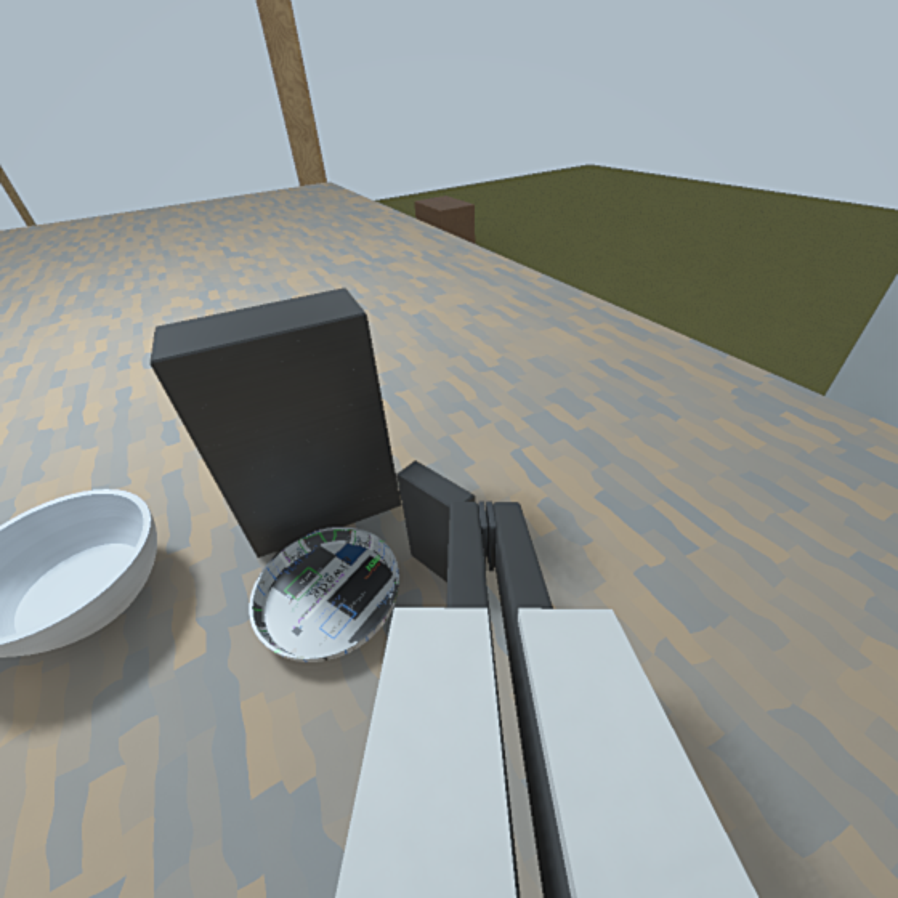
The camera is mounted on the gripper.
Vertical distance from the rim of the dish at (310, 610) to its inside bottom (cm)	0.8
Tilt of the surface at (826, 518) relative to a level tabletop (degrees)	0
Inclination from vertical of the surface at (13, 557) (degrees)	24
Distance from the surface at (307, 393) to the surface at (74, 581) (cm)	15.6
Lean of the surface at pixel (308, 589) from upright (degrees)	90
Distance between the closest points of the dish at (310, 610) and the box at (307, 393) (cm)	0.5
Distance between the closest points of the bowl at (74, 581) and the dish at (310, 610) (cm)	4.9
